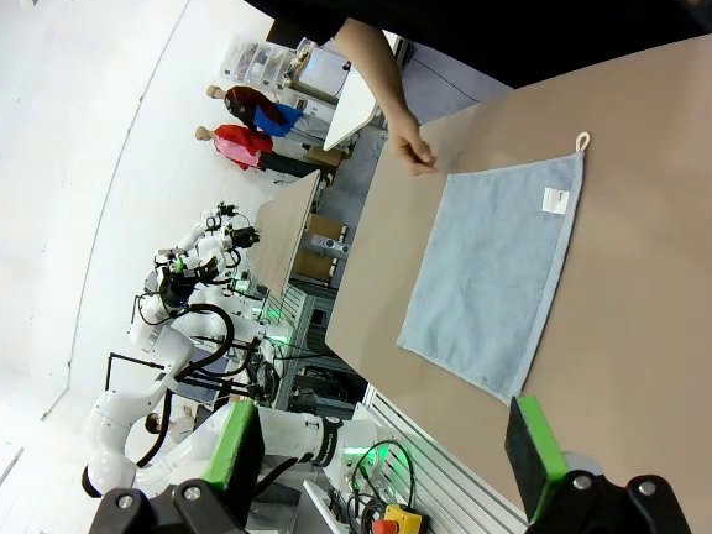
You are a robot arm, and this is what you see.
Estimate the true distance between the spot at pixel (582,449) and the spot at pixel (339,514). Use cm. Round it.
roughly 88 cm
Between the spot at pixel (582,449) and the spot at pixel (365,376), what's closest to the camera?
the spot at pixel (582,449)
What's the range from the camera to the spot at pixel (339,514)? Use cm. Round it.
roughly 109 cm
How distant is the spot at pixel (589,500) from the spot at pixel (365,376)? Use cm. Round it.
roughly 86 cm
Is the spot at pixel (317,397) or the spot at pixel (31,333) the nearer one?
the spot at pixel (317,397)
